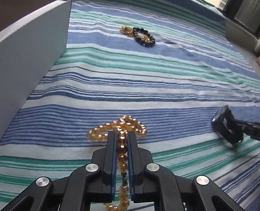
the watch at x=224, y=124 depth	23.5 centimeters
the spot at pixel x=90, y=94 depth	21.4 centimeters
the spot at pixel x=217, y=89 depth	33.3 centimeters
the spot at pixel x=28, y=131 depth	14.9 centimeters
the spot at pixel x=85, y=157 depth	15.7 centimeters
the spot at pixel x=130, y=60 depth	29.6 centimeters
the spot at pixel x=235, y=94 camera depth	35.4 centimeters
